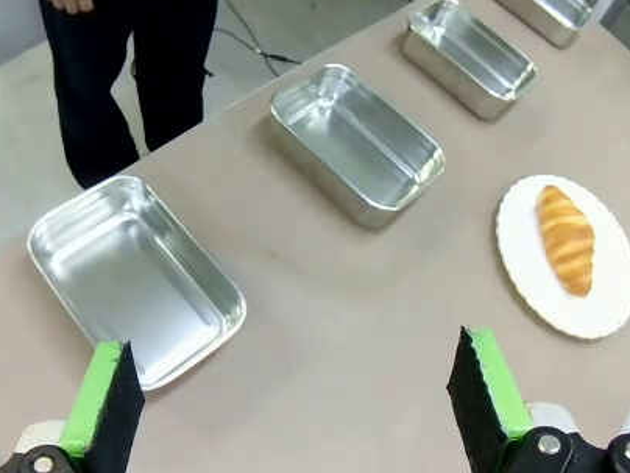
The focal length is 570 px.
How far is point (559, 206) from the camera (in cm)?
62.3
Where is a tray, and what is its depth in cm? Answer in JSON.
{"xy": [119, 261], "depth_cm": 52.4}
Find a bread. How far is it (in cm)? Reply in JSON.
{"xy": [566, 231], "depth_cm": 60.0}
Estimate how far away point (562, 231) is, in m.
0.603
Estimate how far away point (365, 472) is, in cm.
46.2
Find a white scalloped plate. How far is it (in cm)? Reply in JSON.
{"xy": [598, 316], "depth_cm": 57.0}
